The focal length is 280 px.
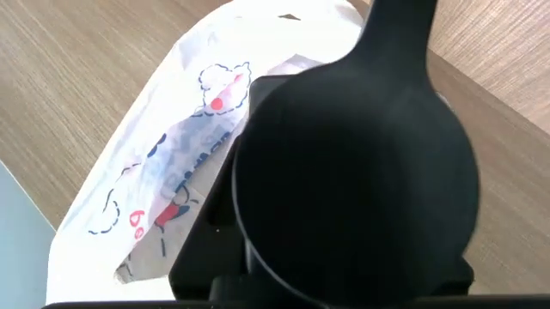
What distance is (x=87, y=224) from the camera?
219 mm

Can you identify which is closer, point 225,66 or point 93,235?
point 93,235

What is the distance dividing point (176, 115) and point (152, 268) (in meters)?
0.155

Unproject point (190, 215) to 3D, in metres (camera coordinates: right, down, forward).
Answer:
(-0.089, 0.066, 0.298)

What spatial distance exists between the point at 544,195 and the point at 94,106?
49.2 centimetres

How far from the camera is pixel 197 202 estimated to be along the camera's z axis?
30.2cm

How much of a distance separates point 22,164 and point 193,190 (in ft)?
0.579

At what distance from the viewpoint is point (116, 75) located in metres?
0.333

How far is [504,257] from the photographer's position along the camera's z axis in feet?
0.880

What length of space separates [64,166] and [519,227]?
0.467 m

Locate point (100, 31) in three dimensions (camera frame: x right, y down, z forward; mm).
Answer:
(-217, -152, 349)

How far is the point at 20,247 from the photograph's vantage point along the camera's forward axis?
26.7 centimetres

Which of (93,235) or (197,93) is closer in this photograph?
(93,235)

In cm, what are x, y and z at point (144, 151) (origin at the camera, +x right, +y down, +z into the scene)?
(-12.0, -0.1, 26.1)

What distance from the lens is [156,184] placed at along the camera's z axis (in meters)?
0.285

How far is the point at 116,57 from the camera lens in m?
0.340

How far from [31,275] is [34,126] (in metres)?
0.153

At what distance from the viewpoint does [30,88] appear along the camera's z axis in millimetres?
314

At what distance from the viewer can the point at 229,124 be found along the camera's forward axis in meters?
0.323

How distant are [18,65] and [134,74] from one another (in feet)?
0.418
